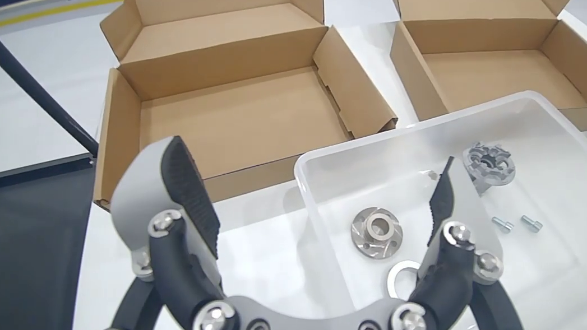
**Question:** gripper aperture needed for the hub, in meters? Tell me briefly.
**Answer:** I'd say 0.056 m.

**Question:** What's the distance from my viewpoint to the hub, in meters? Tell me briefly.
**Answer:** 0.304 m or so.

